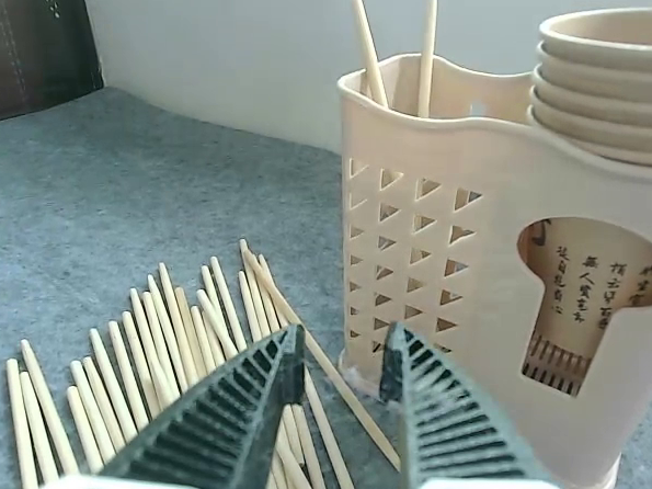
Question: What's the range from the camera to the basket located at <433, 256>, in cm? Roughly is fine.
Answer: 20cm

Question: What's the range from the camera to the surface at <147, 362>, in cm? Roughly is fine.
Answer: 28cm

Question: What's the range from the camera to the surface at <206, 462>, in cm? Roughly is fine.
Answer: 9cm

